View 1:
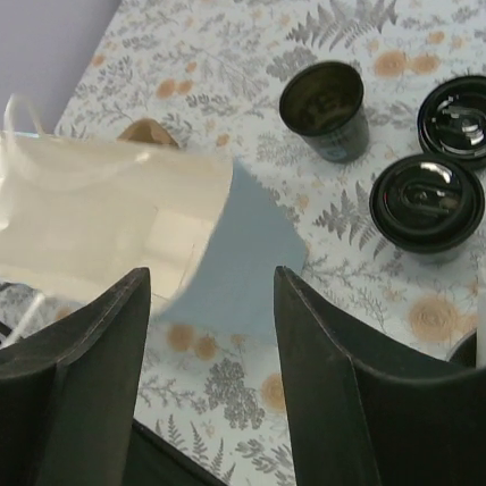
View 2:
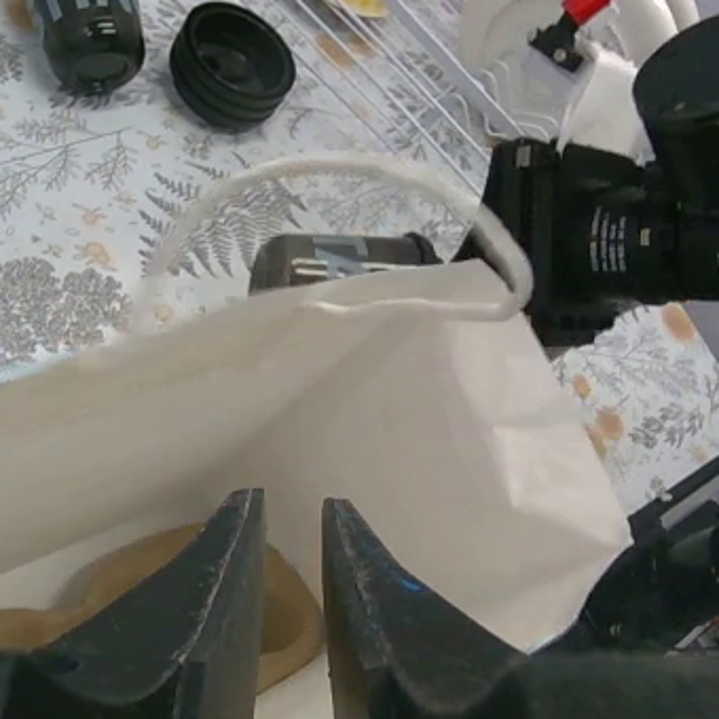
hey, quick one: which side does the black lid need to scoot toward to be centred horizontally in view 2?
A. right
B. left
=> A
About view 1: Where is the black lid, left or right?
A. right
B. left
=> A
